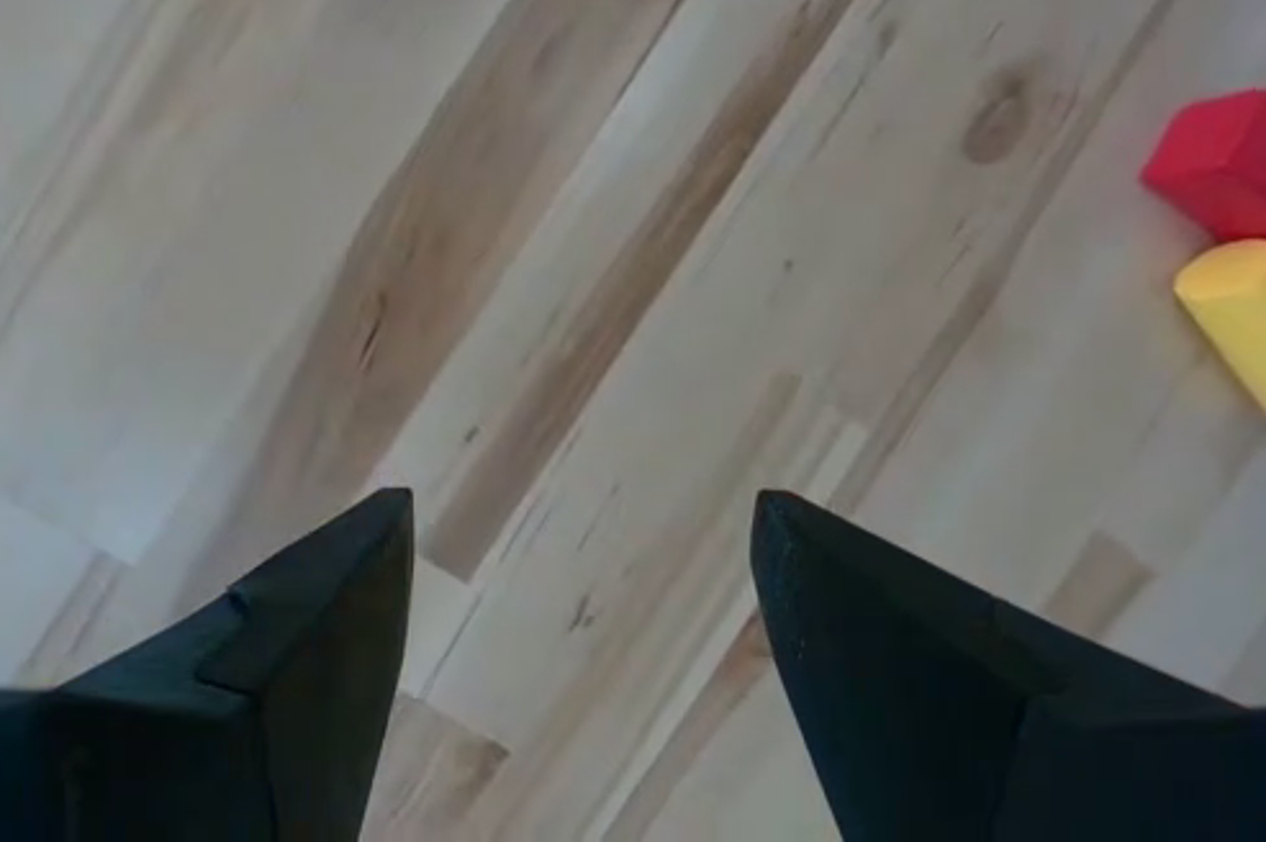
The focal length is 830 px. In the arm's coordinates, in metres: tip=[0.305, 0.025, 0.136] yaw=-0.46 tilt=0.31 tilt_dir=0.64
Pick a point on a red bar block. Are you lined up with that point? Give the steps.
Red bar block: at (1244, 163)
Spot straight below the gripper: (485, 415)
Gap right in the image ≈ 0.235 m
Gap up in the image ≈ 0.077 m
Image right, in the arm's axes = (cos(yaw), sin(yaw)) = (cos(-0.46), sin(-0.46)) = (0.896, -0.444)
Image up, in the arm's axes = (-sin(yaw), cos(yaw)) = (0.444, 0.896)
Move = gap right * image right + gap up * image up = 0.235 * (0.896, -0.444) + 0.077 * (0.444, 0.896) = (0.245, -0.035) m
Goal = tip + move = (0.305, 0.025) + (0.245, -0.035) = (0.550, -0.010) m
Distance to move = sqrt(0.245^2 + (-0.035)^2) = 0.247 m
Lined up (within 0.02 m)? 0.247 >= 0.02, so no
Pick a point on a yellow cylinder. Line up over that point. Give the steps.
Yellow cylinder: at (1244, 291)
Spot straight below the gripper: (485, 415)
Gap right in the image ≈ 0.247 m
Gap up in the image ≈ 0.038 m
Image right, in the arm's axes = (cos(yaw), sin(yaw)) = (cos(-0.46), sin(-0.46)) = (0.896, -0.444)
Image up, in the arm's axes = (-sin(yaw), cos(yaw)) = (0.444, 0.896)
Move = gap right * image right + gap up * image up = 0.247 * (0.896, -0.444) + 0.038 * (0.444, 0.896) = (0.238, -0.076) m
Goal = tip + move = (0.305, 0.025) + (0.238, -0.076) = (0.543, -0.051) m
Distance to move = sqrt(0.238^2 + (-0.076)^2) = 0.250 m
Already lined up (within 0.02 m)? 0.250 >= 0.02, so no
